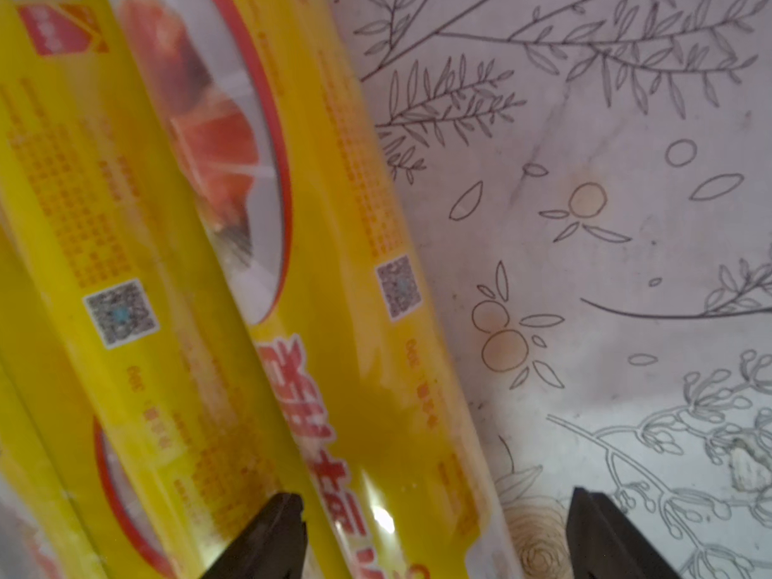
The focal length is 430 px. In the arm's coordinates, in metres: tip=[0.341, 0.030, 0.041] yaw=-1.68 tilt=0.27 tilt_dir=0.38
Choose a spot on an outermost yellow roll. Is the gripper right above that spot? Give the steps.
Outermost yellow roll: at (334, 329)
Spot straight below the gripper: (435, 523)
Offset right in the picture ≈ -0.020 m
Offset up in the picture ≈ 0.043 m
Picture right, in the arm's axes = (cos(yaw), sin(yaw)) = (cos(-1.68), sin(-1.68)) = (-0.109, -0.994)
Picture up, in the arm's axes = (-sin(yaw), cos(yaw)) = (0.994, -0.109)
Move = offset right · picture right + offset up · picture up = -0.020 · (-0.109, -0.994) + 0.043 · (0.994, -0.109) = (0.045, 0.015) m
Target = tip + move = (0.341, 0.030) + (0.045, 0.015) = (0.386, 0.045) m
Distance to move = √(0.045² + 0.015²) = 0.047 m
Lined up (within 0.02 m)? 0.047 ≥ 0.02, so no
